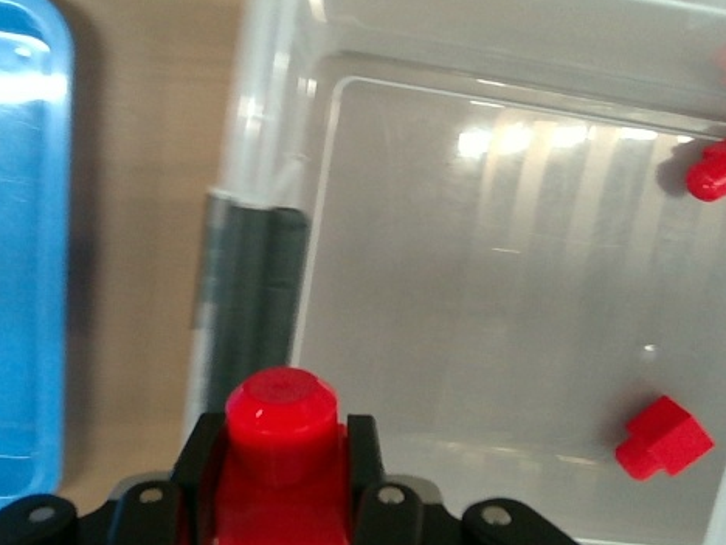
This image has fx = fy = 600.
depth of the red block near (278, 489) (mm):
137
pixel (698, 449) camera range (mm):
426
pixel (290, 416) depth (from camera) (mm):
135
